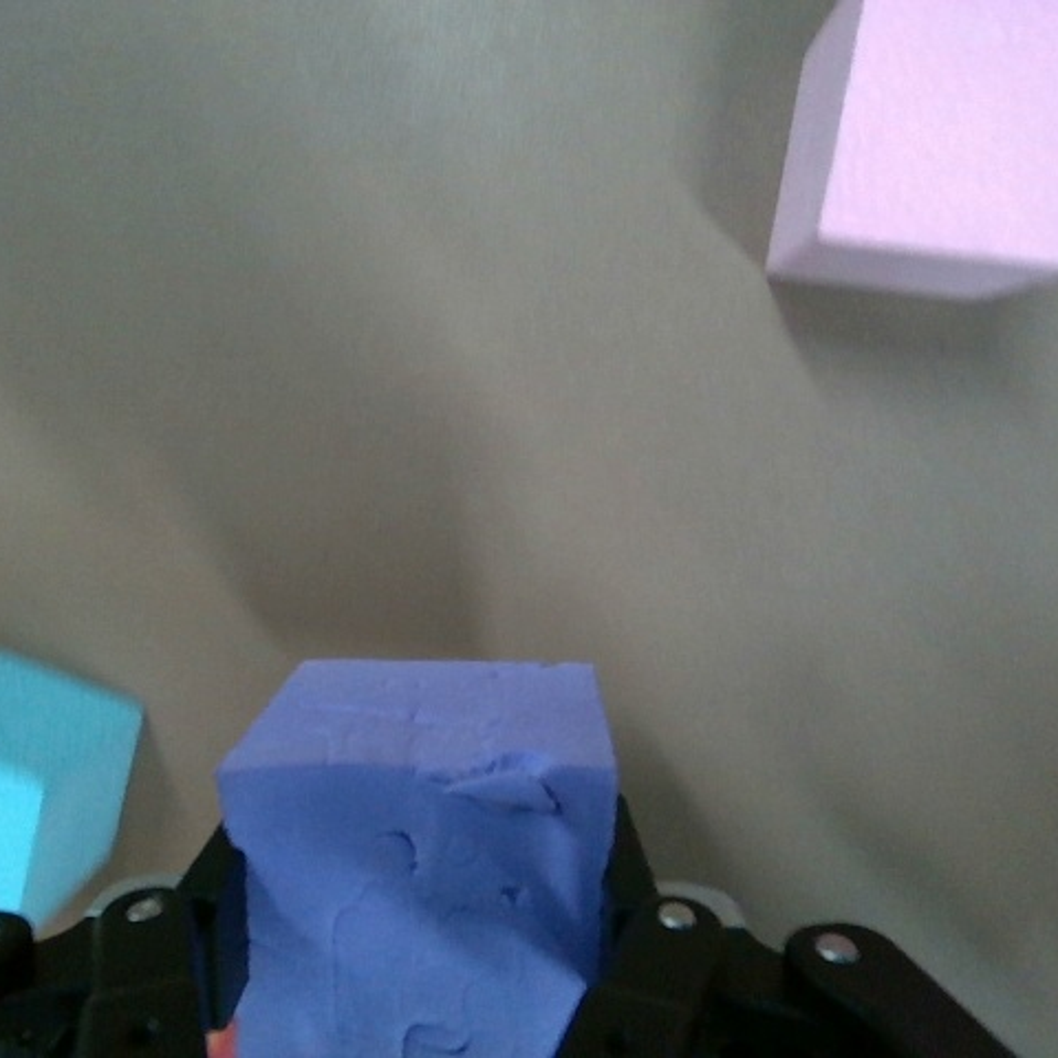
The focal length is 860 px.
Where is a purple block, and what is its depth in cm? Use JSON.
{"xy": [419, 810], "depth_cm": 12.8}
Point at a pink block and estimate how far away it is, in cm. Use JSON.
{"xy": [962, 133], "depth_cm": 18.2}
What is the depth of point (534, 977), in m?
0.129
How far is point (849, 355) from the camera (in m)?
0.251
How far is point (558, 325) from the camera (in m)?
0.260
